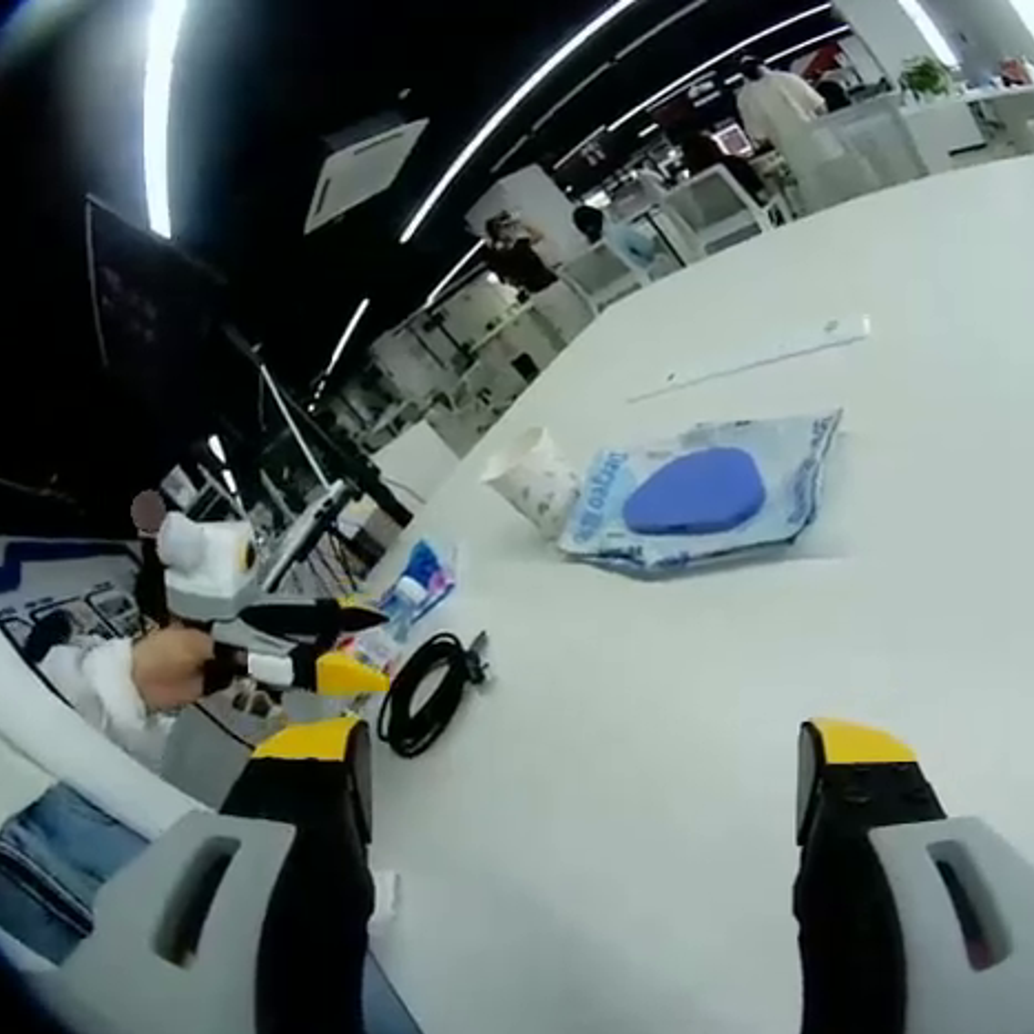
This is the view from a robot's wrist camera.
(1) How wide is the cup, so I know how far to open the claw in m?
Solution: about 0.057 metres
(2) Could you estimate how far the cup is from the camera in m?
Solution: about 0.374 metres
